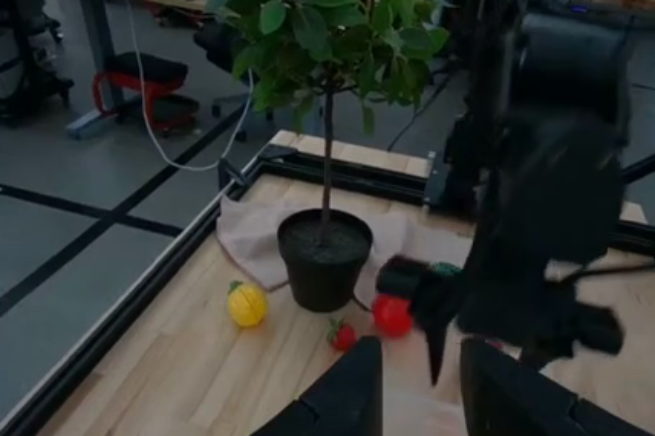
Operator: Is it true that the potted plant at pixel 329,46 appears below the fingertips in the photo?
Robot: no
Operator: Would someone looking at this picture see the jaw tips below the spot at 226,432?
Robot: no
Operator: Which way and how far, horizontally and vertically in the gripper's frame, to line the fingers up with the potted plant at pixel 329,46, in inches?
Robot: 2.0 inches left; 3.8 inches up
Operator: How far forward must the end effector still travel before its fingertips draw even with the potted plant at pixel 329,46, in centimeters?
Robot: about 35.1 centimeters
